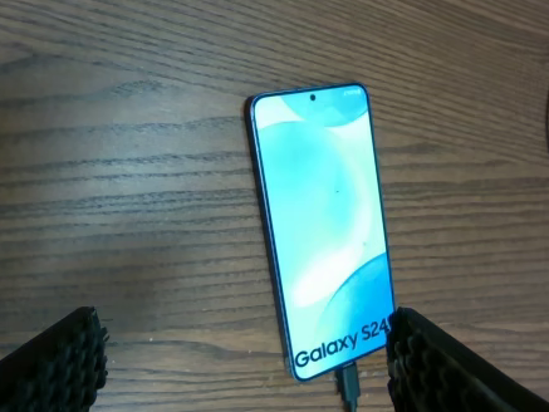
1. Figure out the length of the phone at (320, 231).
15.9 cm
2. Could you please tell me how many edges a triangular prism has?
Nine edges
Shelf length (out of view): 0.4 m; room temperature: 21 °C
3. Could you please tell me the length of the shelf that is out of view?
The shelf is 0.4 m long.
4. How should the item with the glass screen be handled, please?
Grip it gently by its edges, without pressing on the screen
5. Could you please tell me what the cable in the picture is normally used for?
Charging or transferring data
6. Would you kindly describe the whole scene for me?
A smartphone with a bright blue and pale green display lies on a brown wood-grain surface. A dark cable is at its lower end, and two black textured gripper fingers reach in from the bottom corners of the view.
